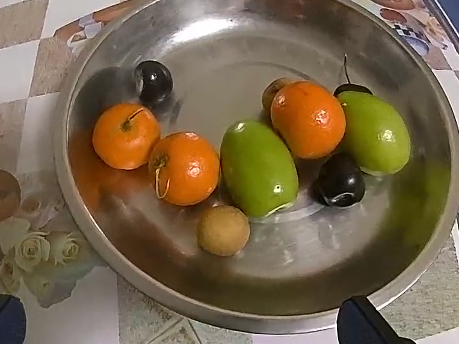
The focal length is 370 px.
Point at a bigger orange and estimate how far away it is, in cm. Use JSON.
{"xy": [305, 111], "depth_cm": 16.8}
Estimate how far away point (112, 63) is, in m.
0.224
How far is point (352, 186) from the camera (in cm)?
17.5
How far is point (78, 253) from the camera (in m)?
0.195
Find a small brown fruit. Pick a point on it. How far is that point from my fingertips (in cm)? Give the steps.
Where the fingertips would meet: pixel (181, 294), depth ≈ 12.9 cm
Small brown fruit: pixel (222, 228), depth ≈ 17.5 cm
Forward = object depth - fingertip depth = 17.5 - 12.9 = 4.6 cm
Right of the fingertips ≈ 2.0 cm
Down from the fingertips ≈ -1.9 cm
Straight-line distance = sqrt(forward^2 + right^2 + down^2) = sqrt(4.6^2 + 2.0^2 + (-1.9)^2) = 5.4 cm
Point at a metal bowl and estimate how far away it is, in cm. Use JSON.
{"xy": [225, 35], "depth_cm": 24.8}
